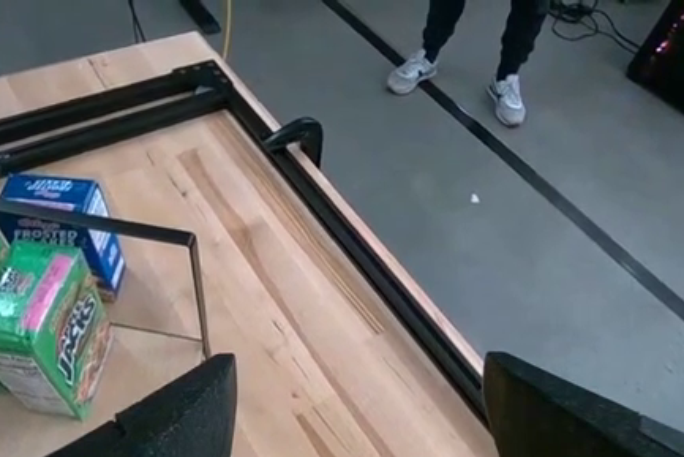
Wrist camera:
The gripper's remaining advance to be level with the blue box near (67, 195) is 311 millimeters.
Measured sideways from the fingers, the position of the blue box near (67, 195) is 211 millimeters left.
